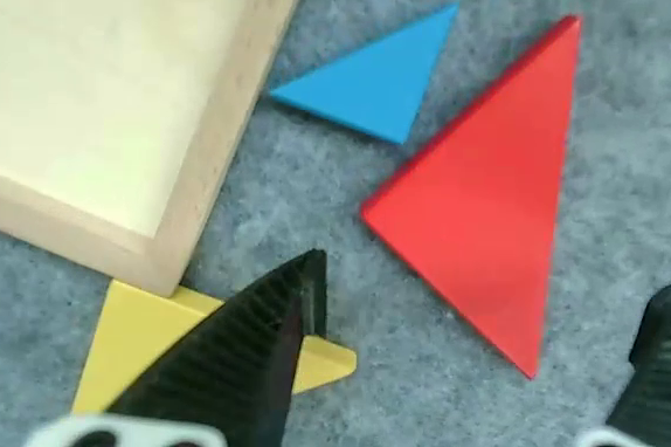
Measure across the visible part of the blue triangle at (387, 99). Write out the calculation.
Real span ≈ 2.3 cm
Endpoints: (363, 48), (406, 138)
Apparent span = √((406 - 363)² + (138 - 48)²) = 100 px
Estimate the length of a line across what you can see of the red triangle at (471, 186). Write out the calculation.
Real span ≈ 4.0 cm
Endpoints: (393, 177), (557, 197)
Apparent span = √((557 - 393)² + (197 - 177)²) = 165 px
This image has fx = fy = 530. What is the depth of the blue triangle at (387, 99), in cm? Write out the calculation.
Depth = focal length × real span / apparent span = 530 × 2.3 / 100 = 12.2 cm
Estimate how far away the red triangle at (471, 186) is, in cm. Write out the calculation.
Depth = focal length × real span / apparent span = 530 × 4.0 / 165 = 12.8 cm
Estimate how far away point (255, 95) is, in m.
0.125
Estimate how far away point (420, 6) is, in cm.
12.5
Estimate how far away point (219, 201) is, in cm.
13.8
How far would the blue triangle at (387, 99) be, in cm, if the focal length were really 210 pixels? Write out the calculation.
Depth = focal length × real span / apparent span = 210 × 2.3 / 100 = 4.8 cm
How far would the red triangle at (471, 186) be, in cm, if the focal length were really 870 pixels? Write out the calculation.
Depth = focal length × real span / apparent span = 870 × 4.0 / 165 = 21.1 cm
